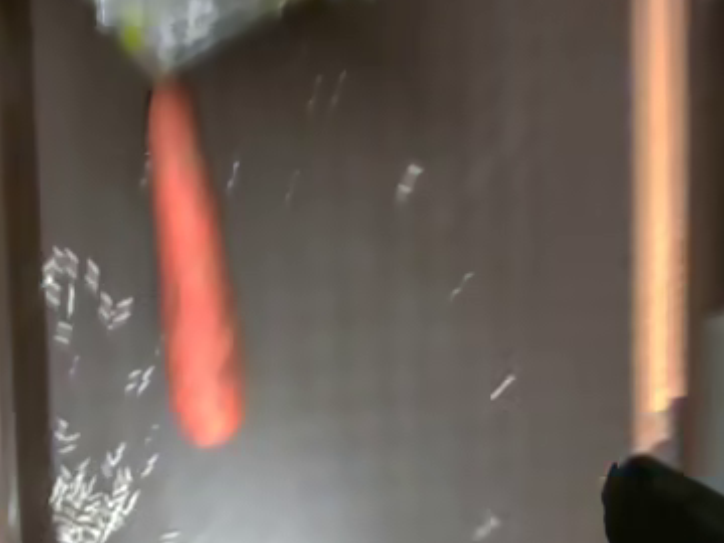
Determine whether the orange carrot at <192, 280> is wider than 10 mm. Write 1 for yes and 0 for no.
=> 1
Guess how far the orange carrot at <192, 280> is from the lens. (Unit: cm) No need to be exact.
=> 24 cm
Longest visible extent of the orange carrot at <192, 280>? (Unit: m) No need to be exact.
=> 0.14 m
